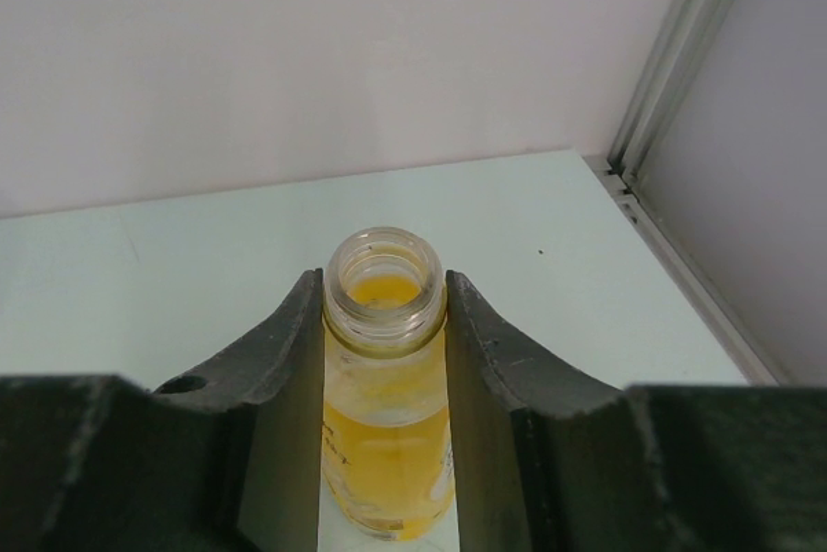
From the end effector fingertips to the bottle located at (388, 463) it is 2 in.
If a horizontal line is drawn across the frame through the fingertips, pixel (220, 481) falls below it.
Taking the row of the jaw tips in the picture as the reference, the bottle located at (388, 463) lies below it.
